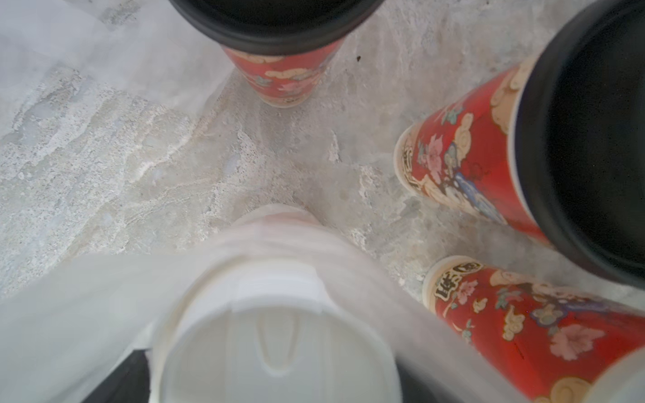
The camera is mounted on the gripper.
> Which is farther from the spot the photo was taken from, the spot at pixel (x=188, y=194) or the spot at pixel (x=592, y=165)?
the spot at pixel (x=188, y=194)
> Which is farther from the spot the photo was taken from, the spot at pixel (x=571, y=57) or the spot at pixel (x=180, y=185)?
the spot at pixel (x=180, y=185)
> Which is farther from the spot the photo was taken from, the spot at pixel (x=122, y=85) or the spot at pixel (x=594, y=267)?
the spot at pixel (x=122, y=85)
> How far is the spot at pixel (x=413, y=296) from where the picture was taken in inches? No need to be exact.
11 inches
> How far is the spot at pixel (x=592, y=165) located from the spot at pixel (x=413, y=296) in inches? No need to be exact.
8 inches
